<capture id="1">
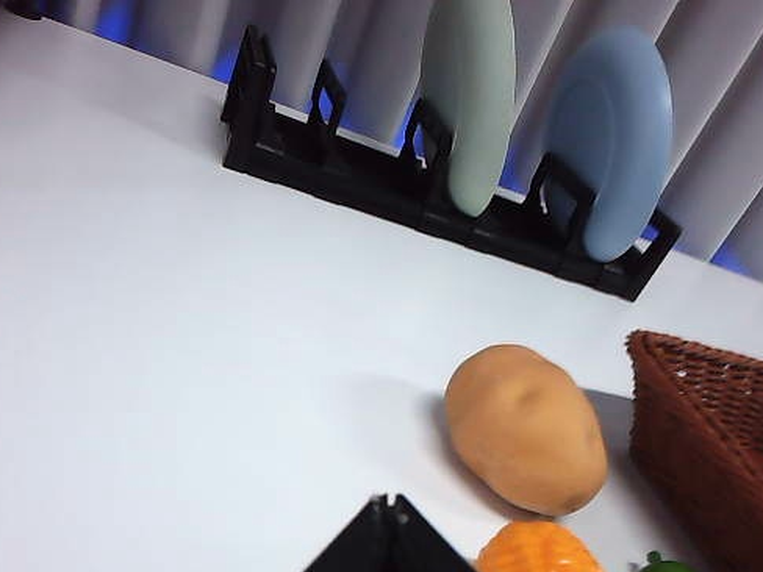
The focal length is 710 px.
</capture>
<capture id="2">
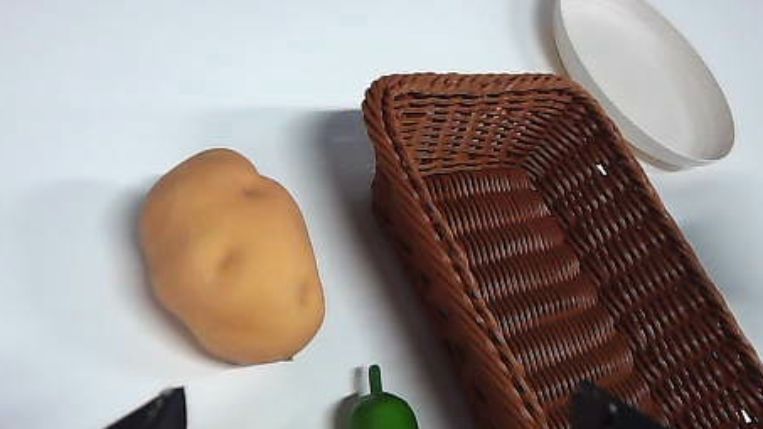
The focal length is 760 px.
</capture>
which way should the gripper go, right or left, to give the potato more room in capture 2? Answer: Right.
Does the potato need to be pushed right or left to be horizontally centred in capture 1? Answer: Left.
